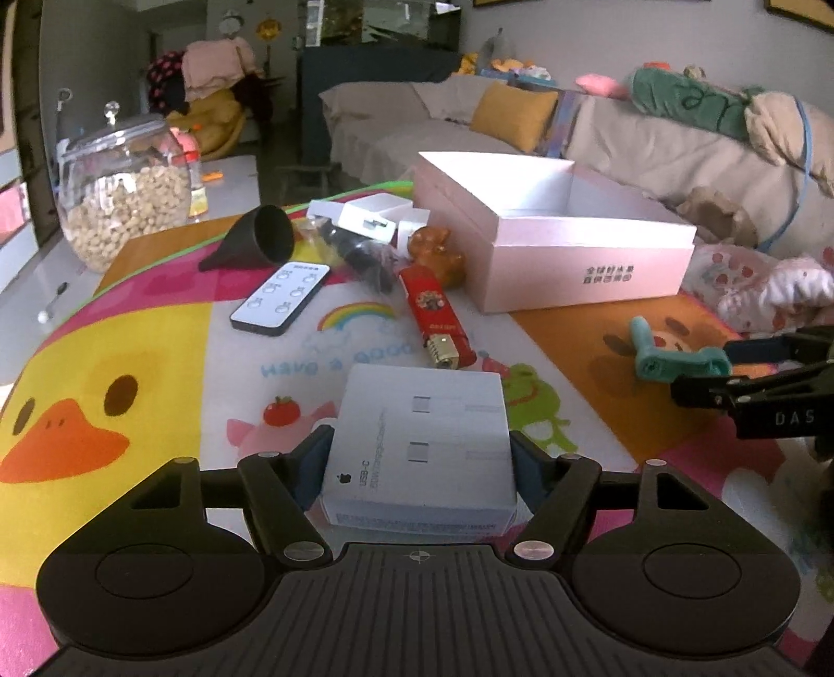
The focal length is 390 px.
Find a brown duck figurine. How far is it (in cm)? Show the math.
Position in the image: (427, 245)
Edges: (417, 230), (464, 278)
Apparent size = √((464 - 417)² + (278 - 230)²) = 67 px
Physical size ≈ 4.8 cm
Distance = focal length × physical size / apparent size = 390 × 4.8 / 67 = 27.9 cm
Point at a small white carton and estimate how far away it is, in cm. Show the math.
Position in the image: (421, 459)
Edges: (332, 445), (510, 457)
Apparent size = √((510 - 332)² + (457 - 445)²) = 178 px
Physical size ≈ 6.1 cm
Distance = focal length × physical size / apparent size = 390 × 6.1 / 178 = 13.4 cm
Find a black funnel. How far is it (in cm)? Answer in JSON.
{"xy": [261, 240], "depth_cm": 27.3}
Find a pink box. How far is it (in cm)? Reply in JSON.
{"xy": [546, 231], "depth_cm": 22.3}
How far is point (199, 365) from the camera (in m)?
0.19
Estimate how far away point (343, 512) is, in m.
0.12
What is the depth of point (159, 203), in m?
0.51
